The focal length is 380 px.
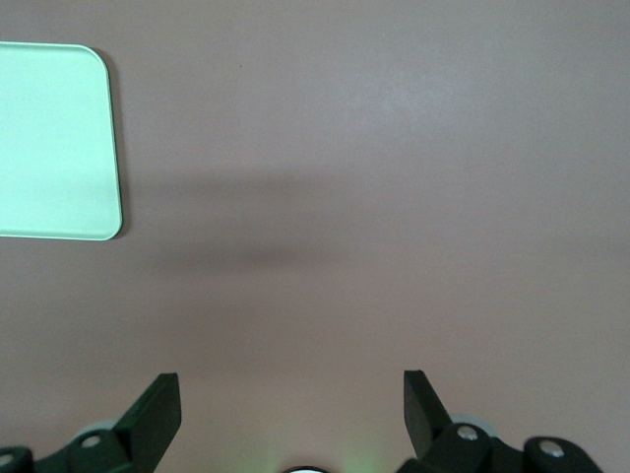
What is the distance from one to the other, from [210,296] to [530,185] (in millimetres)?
496

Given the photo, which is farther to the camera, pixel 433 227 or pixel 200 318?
pixel 200 318

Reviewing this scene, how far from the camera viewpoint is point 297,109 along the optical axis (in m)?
0.513

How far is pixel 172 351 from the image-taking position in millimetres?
627

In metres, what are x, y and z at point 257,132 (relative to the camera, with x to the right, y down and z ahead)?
(-0.083, -0.145, 0.524)

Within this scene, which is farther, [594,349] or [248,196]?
[594,349]

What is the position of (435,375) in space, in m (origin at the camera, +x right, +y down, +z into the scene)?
(0.192, 0.224, 0.616)

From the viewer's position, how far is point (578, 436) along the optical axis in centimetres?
63.5

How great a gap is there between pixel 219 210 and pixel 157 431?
450mm

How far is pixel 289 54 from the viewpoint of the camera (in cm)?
49.4

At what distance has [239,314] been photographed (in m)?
0.602

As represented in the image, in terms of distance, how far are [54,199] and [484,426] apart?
776mm

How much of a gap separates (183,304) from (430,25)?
0.530m

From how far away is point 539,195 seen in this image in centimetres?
52.9

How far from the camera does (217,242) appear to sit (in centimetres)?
57.1

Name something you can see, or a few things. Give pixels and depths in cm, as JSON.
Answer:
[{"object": "tray", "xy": [54, 138], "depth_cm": 53.8}]

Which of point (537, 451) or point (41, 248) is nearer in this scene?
point (537, 451)

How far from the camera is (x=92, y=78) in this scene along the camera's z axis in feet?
1.683
